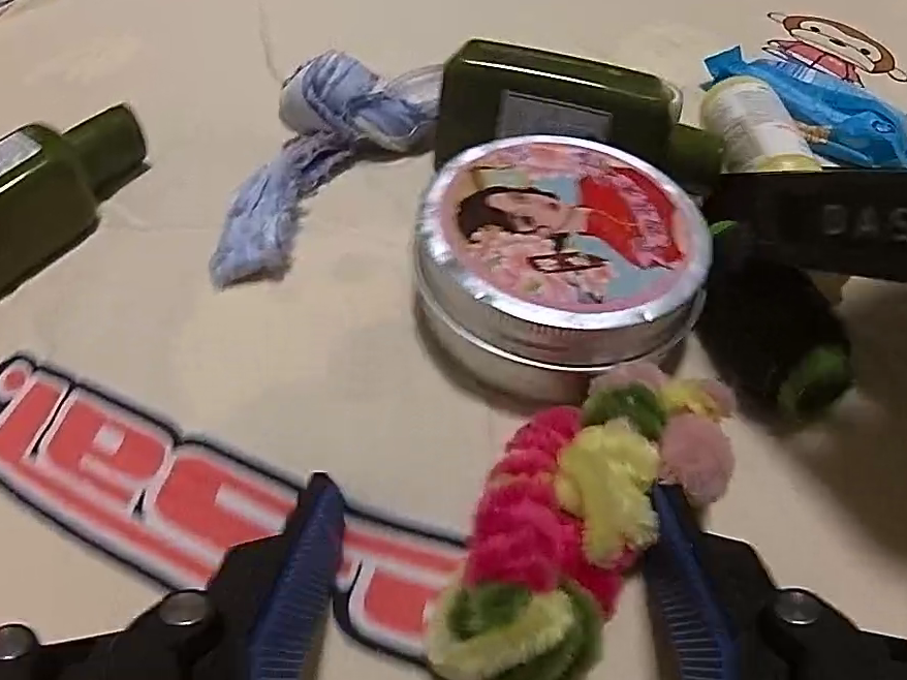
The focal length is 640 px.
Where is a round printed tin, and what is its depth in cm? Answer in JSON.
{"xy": [564, 263], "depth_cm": 13.1}
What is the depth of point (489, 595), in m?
0.09
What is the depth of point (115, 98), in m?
0.23
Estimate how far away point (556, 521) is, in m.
0.10
